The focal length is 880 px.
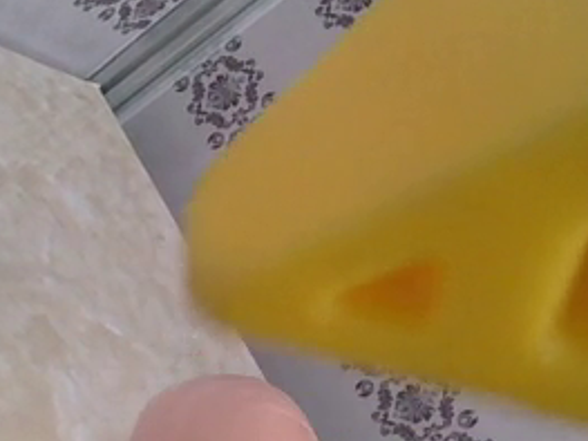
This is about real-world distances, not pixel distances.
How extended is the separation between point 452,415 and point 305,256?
25.33 inches

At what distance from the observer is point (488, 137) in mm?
44

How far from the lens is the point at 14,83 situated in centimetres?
55.7

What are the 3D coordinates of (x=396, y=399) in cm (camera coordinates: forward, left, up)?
(67.9, -7.9, -13.9)

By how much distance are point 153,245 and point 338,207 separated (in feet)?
1.848

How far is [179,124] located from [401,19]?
71.1 centimetres

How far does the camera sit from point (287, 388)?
0.704 m

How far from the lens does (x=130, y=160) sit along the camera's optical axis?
66.7cm

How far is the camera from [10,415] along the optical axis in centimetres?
35.3

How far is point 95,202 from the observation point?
55.9 centimetres

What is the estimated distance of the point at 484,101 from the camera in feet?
0.149

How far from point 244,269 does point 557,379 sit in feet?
0.061

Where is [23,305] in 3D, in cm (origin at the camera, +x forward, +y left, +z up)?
(41.2, 13.0, -4.1)

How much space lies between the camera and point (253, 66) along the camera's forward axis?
2.428 feet

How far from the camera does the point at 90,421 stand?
0.402 meters

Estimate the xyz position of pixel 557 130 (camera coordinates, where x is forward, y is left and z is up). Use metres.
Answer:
(0.042, -0.012, 0.004)
